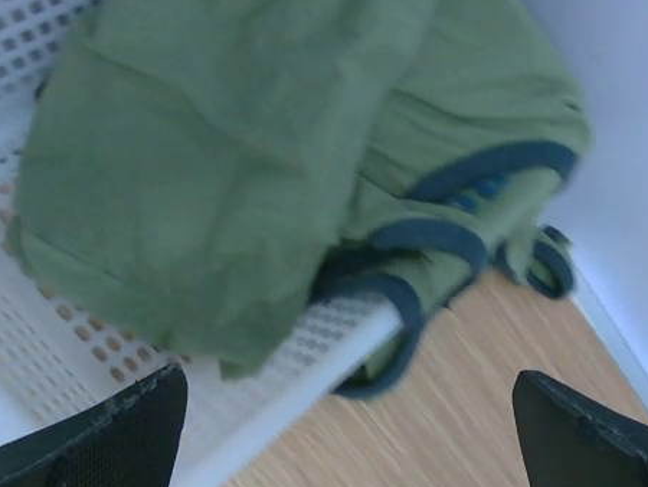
Along the image's vertical axis, the basket at [15, 359] is displaced from the cloth at [265, 139] in this direction: down.
From the camera's view, the basket at [15, 359] is located, with respect to the hand, on the left.
Increasing the gripper's distance from the cloth at [265, 139] requires a lateral move to the right.
